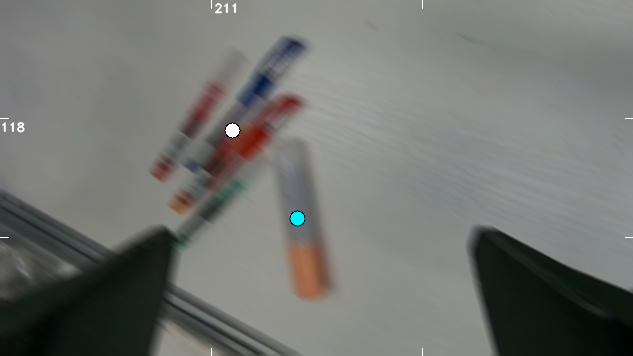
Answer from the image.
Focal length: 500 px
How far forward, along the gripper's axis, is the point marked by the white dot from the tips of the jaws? 19.1 cm
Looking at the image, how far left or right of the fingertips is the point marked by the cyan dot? 1.9 cm left
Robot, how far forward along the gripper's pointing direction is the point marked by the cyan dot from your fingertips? 13.1 cm
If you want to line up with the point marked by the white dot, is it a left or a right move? left
